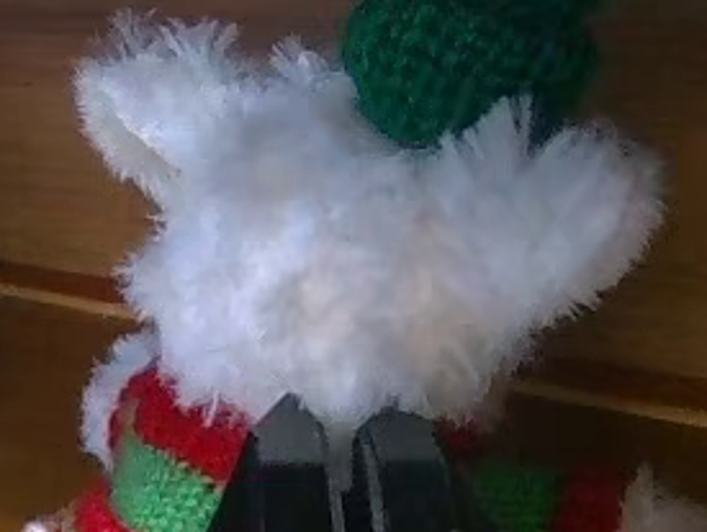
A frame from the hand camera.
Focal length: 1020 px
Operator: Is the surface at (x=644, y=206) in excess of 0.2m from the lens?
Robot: no
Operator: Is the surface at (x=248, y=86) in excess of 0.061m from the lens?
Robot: yes
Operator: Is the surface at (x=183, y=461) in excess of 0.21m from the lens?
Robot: no
